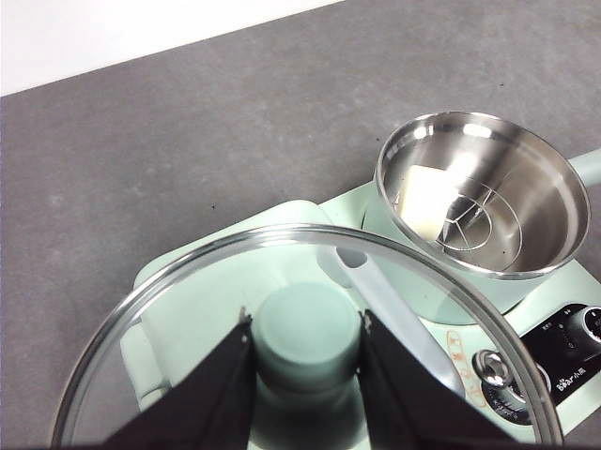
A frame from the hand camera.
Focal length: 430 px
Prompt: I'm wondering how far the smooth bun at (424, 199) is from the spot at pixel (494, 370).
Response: About 13.9 cm.

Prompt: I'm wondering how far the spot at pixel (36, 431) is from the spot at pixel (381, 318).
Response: About 28.5 cm.

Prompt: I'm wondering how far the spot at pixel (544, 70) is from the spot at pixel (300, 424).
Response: About 70.4 cm.

